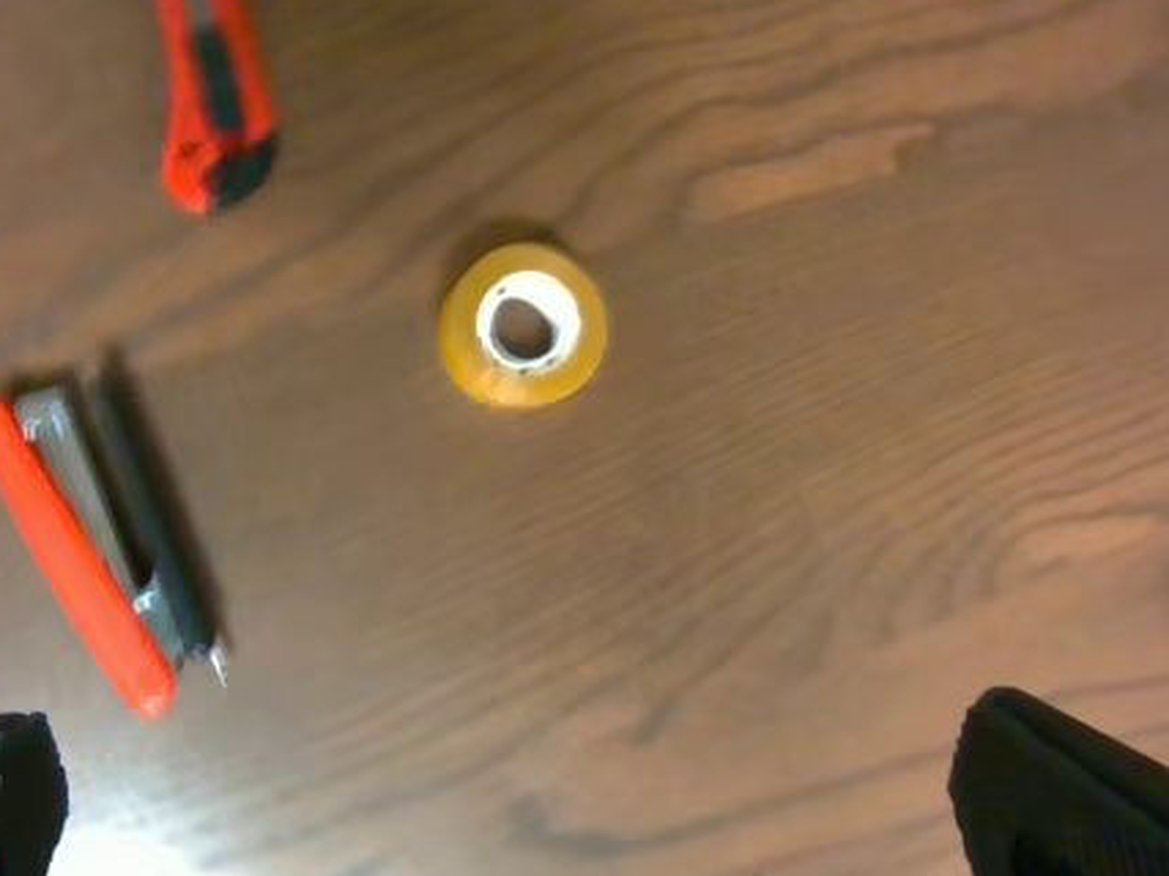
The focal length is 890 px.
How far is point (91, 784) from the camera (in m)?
0.282
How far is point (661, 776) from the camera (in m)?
0.329
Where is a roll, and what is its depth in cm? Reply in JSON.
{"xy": [524, 307], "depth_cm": 31.9}
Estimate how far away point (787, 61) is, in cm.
34.7
